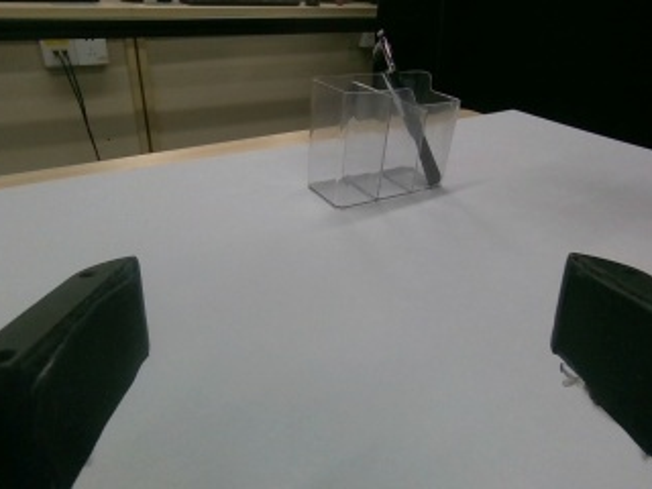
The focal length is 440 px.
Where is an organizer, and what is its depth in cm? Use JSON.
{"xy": [382, 117], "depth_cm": 35.9}
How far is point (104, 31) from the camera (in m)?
0.950
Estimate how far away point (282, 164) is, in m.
0.469
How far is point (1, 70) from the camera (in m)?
1.169
